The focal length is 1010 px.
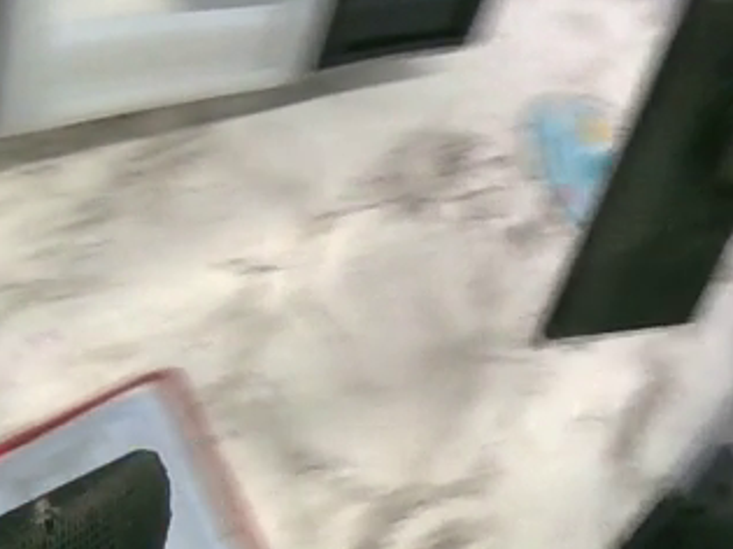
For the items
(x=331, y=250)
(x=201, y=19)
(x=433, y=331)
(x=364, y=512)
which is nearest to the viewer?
(x=201, y=19)

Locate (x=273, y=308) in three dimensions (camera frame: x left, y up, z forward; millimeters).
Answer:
(31, -12, 361)

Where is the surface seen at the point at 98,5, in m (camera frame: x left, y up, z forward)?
(0.083, 0.085, 0.341)

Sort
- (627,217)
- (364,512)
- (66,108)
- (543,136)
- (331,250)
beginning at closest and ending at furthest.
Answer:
1. (627,217)
2. (66,108)
3. (364,512)
4. (331,250)
5. (543,136)

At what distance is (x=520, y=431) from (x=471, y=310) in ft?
0.195

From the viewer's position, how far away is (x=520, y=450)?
444 mm

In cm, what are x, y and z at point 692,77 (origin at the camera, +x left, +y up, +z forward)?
(-5.7, 3.5, 17.4)

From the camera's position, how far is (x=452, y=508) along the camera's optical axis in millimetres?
402

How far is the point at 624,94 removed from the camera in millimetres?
617

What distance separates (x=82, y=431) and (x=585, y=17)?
423mm

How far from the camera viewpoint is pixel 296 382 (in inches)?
14.14

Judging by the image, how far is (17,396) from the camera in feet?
0.937

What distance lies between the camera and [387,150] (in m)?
0.430

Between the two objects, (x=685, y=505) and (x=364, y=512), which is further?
(x=685, y=505)

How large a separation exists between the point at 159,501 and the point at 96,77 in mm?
166

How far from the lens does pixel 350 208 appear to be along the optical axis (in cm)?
40.4

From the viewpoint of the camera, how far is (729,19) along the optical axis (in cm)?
17.2

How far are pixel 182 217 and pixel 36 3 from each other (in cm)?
10.0

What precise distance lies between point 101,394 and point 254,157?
4.37 inches

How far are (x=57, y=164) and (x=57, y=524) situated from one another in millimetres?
215

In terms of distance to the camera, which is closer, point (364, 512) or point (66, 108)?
point (66, 108)

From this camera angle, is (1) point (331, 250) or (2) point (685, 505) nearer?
(1) point (331, 250)

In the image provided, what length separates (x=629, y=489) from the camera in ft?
1.661
